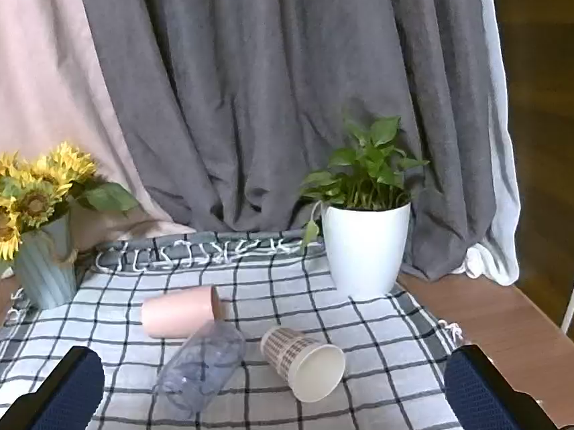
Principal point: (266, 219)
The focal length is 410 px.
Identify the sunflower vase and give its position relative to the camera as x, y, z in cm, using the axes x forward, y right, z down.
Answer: [62.3, -38.3, 6.8]
